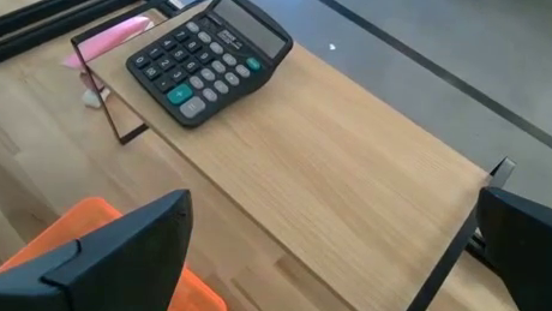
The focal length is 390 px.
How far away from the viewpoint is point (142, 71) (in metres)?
0.41

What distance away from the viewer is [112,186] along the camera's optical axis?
513 millimetres

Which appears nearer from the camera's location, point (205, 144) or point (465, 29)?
point (205, 144)

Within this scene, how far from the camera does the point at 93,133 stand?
0.56m

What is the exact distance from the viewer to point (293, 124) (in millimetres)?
400

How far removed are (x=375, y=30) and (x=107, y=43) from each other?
1772 millimetres

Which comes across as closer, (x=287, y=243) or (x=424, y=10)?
(x=287, y=243)

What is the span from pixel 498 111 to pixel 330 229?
1.81 metres

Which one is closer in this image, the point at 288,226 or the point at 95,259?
the point at 95,259

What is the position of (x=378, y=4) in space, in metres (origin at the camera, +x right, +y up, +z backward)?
(0.602, 0.885, -2.201)

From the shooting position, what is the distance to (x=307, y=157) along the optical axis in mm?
378

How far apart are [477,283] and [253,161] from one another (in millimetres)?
327

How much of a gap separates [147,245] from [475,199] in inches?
14.12

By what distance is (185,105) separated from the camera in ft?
1.26

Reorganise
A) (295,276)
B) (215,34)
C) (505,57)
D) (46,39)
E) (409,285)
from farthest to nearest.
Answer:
1. (505,57)
2. (46,39)
3. (295,276)
4. (215,34)
5. (409,285)

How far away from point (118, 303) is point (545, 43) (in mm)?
2680

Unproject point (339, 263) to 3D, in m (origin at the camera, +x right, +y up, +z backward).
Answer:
(0.053, -0.089, -0.322)

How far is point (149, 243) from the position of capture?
0.278 feet

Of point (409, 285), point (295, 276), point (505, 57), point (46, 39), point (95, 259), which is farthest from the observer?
point (505, 57)

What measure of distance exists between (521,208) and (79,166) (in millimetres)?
539

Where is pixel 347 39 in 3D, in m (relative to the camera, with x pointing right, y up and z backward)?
(0.379, 0.614, -2.008)

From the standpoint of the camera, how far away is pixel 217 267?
0.46 m

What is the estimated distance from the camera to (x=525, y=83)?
1.92 metres
